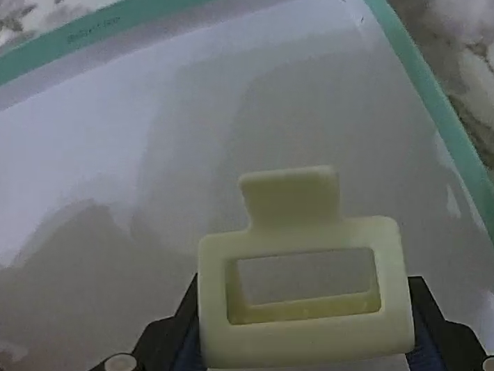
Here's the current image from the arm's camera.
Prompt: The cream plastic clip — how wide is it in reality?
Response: 50 millimetres

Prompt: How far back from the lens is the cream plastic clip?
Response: 101 millimetres

